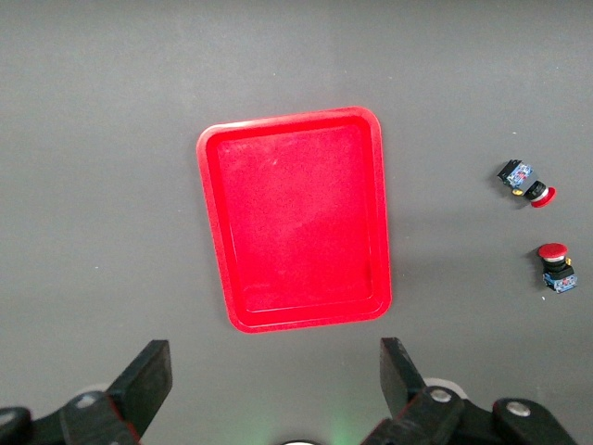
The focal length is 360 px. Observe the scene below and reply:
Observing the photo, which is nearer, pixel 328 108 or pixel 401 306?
pixel 328 108

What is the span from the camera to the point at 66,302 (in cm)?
60.3

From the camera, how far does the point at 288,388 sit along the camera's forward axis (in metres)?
0.65

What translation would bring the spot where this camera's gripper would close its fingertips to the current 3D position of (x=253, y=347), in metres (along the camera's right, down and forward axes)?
(-0.070, 0.149, 0.465)

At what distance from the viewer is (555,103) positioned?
0.53m

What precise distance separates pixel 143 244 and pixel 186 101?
23.6 centimetres

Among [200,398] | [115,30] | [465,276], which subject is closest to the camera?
[115,30]

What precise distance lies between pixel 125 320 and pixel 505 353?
67.2cm

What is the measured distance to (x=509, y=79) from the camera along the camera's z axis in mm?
523

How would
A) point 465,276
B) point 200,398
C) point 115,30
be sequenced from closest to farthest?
point 115,30 < point 465,276 < point 200,398

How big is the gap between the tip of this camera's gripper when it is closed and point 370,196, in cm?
42.6

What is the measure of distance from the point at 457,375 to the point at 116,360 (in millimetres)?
614

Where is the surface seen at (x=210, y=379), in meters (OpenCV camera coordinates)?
(-0.160, 0.276, 0.645)

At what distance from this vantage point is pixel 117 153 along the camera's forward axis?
543mm

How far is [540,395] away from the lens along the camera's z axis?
2.174 feet

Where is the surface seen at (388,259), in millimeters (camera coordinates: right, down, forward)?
(143, 52, 576)

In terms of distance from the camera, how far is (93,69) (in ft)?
1.68

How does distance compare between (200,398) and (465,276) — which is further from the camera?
(200,398)

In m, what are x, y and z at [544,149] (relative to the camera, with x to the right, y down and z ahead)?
(0.378, -0.118, 0.549)

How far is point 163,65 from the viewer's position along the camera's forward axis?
20.20 inches

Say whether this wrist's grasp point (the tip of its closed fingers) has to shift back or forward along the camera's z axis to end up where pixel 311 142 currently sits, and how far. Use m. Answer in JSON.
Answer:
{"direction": "forward", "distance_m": 0.377}

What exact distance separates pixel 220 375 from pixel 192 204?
313 mm

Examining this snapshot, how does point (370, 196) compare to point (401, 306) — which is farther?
point (401, 306)

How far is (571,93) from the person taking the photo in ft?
1.74

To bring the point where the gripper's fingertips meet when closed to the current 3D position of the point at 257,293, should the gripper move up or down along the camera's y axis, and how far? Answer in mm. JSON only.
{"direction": "down", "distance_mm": 50}

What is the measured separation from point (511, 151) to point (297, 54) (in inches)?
14.05

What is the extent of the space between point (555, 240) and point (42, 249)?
0.84m
